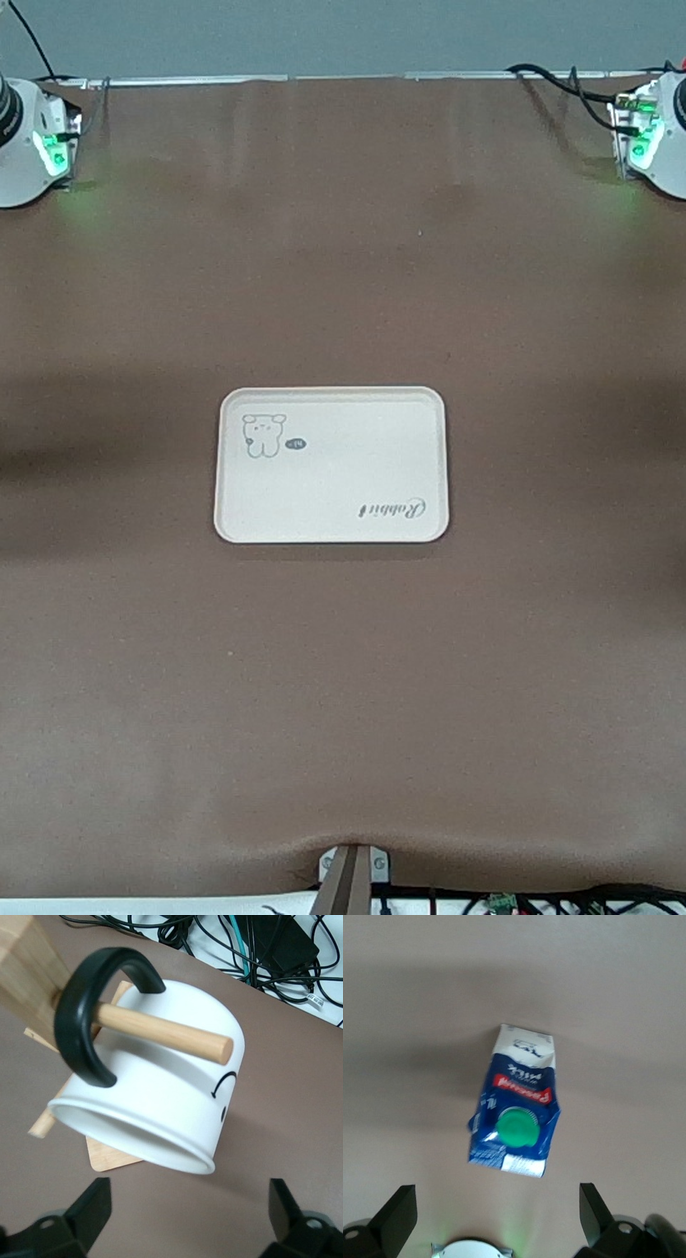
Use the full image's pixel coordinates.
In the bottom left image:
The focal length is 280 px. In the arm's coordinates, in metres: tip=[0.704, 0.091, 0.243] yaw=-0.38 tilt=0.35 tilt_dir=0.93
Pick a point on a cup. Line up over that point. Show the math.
Cup: pixel (162, 1108)
Going straight down, the gripper lands at: (185, 1175)
Gap right in the picture ≈ -0.014 m
Gap up in the picture ≈ 0.042 m
Picture right, in the arm's axes = (cos(yaw), sin(yaw)) = (cos(-0.38), sin(-0.38)) = (0.929, -0.371)
Picture up, in the arm's axes = (-sin(yaw), cos(yaw)) = (0.371, 0.929)
Move = gap right × picture right + gap up × picture up = -0.014 × (0.929, -0.371) + 0.042 × (0.371, 0.929) = (0.003, 0.044) m
Goal = tip + move = (0.704, 0.091) + (0.003, 0.044) = (0.707, 0.135) m
Length of the move = √(0.003² + 0.044²) = 0.044 m
Lined up to begin with (within 0.02 m)? 0.044 ≥ 0.02, so no
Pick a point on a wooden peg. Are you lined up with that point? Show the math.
Wooden peg: pixel (162, 1032)
Going straight down, the gripper lands at: (185, 1175)
Gap right in the picture ≈ -0.012 m
Gap up in the picture ≈ 0.063 m
Picture right, in the arm's axes = (cos(yaw), sin(yaw)) = (cos(-0.38), sin(-0.38)) = (0.929, -0.371)
Picture up, in the arm's axes = (-sin(yaw), cos(yaw)) = (0.371, 0.929)
Move = gap right × picture right + gap up × picture up = -0.012 × (0.929, -0.371) + 0.063 × (0.371, 0.929) = (0.012, 0.063) m
Goal = tip + move = (0.704, 0.091) + (0.012, 0.063) = (0.716, 0.154) m
Length of the move = √(0.012² + 0.063²) = 0.064 m
Lined up (within 0.02 m)? 0.064 ≥ 0.02, so no
